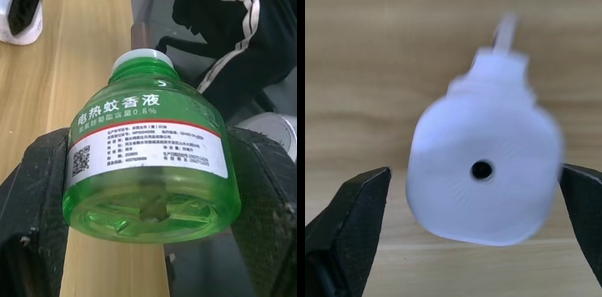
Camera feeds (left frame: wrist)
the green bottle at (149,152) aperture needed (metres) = 0.038
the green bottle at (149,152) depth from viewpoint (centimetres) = 6.6
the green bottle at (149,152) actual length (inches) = 2.3
